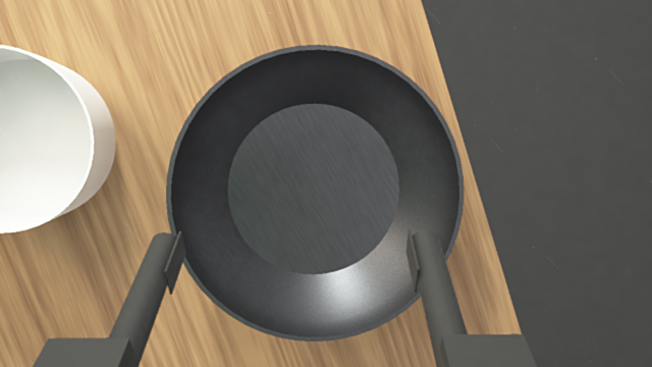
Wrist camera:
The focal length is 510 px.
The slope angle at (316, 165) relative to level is 0 deg.
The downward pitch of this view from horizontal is 83 deg.
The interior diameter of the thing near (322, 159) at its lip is 16cm.
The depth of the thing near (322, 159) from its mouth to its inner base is 3cm.
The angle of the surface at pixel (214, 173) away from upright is 42 deg.
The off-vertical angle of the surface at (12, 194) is 90 deg.
